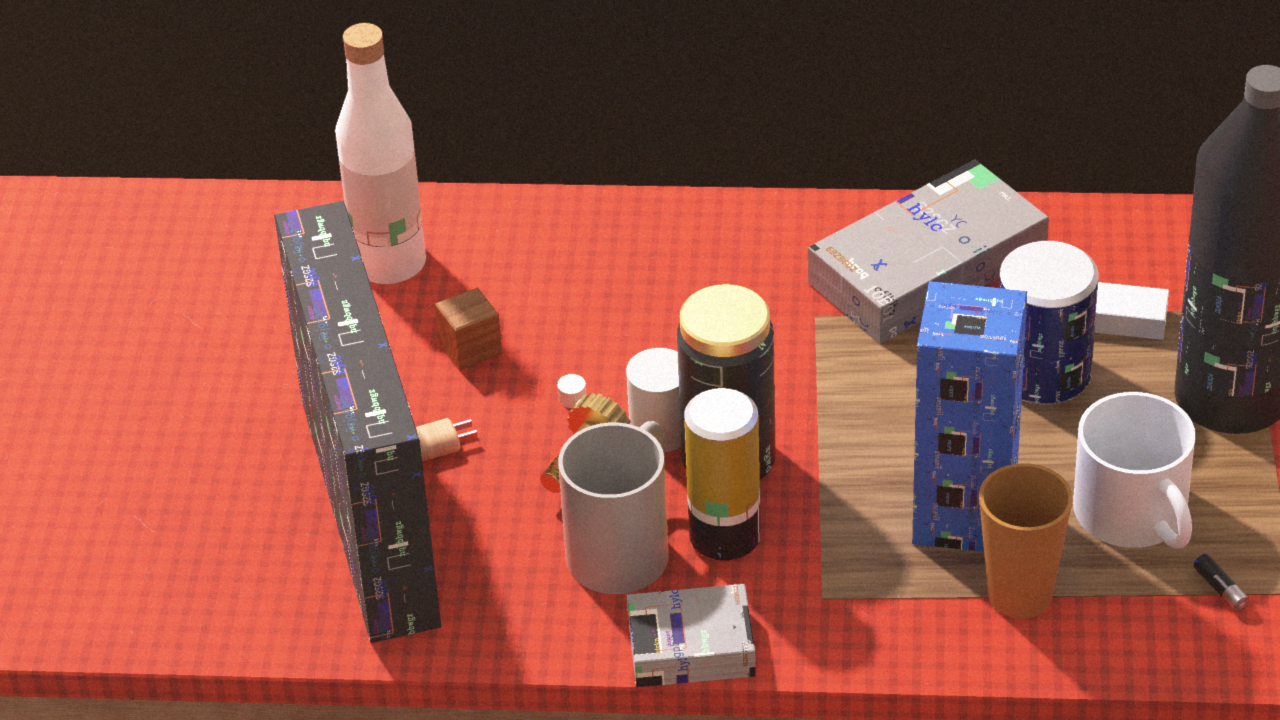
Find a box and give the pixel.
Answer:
(359, 421)

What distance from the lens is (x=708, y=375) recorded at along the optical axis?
98.07 inches

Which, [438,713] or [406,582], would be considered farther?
[438,713]

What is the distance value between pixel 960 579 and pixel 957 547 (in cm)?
3.0

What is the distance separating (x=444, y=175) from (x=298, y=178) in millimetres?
140

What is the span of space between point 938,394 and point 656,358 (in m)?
0.27

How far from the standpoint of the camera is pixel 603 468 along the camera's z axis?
2517 millimetres

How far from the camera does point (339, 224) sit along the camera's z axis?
2.52 meters

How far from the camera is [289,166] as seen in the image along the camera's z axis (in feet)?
10.56

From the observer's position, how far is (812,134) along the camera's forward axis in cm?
314.9

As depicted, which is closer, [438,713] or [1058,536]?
[1058,536]

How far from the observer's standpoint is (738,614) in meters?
2.45

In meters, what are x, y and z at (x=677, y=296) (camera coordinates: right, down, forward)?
(0.030, -0.051, 2.735)

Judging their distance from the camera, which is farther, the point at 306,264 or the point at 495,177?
the point at 495,177

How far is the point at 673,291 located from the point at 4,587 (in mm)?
584

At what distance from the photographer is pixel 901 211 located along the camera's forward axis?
273.7 centimetres

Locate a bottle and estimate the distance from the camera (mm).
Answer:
(378, 164), 2672 mm

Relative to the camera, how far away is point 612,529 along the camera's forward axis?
2.46 m

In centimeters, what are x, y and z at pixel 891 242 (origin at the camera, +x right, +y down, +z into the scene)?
(20.0, -9.3, 271.1)
